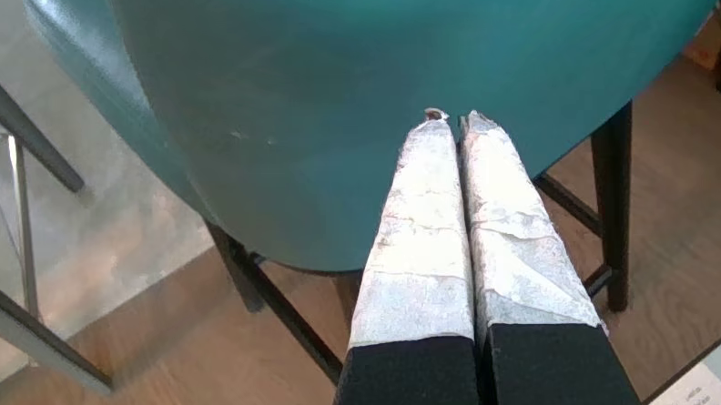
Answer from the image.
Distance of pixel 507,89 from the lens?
Approximately 214 mm.
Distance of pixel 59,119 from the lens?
Approximately 1271 mm.
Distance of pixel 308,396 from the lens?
Approximately 848 mm.
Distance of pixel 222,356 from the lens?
Approximately 902 mm.
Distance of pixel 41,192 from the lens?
Approximately 1155 mm.
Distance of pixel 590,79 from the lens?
Approximately 258 mm.
